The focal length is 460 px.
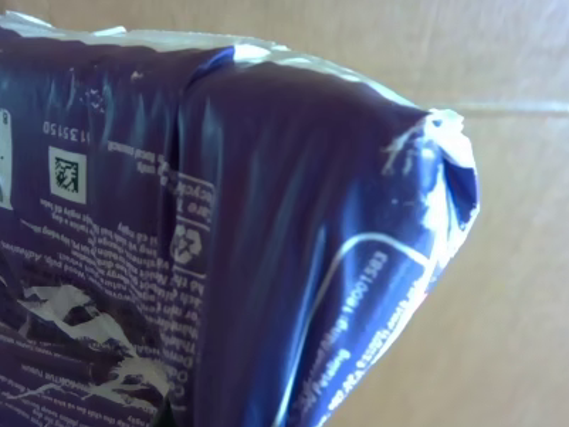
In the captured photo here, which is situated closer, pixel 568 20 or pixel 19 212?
pixel 19 212

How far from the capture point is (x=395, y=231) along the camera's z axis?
6.2cm

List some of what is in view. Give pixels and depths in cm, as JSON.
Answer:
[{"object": "glossy purple plastic packet", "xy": [176, 253], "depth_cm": 7.2}]

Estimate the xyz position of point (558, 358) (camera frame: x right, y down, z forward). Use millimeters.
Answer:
(220, 118, 398)

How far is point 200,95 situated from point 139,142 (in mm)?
14

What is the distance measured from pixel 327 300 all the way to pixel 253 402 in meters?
0.019

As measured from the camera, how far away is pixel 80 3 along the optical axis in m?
0.187

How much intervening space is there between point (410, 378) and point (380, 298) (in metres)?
0.376

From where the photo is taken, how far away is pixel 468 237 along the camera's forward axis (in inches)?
11.80

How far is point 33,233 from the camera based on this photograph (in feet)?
0.293

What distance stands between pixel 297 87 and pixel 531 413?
505 mm

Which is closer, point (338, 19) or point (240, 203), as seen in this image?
point (240, 203)

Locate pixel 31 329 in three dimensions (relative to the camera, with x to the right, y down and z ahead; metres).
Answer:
(-0.057, 0.027, 0.098)

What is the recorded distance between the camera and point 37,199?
86mm

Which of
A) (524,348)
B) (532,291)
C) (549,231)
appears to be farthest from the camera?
(524,348)

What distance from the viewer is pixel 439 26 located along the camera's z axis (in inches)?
8.31

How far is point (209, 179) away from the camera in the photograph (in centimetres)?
6.5

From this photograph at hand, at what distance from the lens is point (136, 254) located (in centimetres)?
7.9
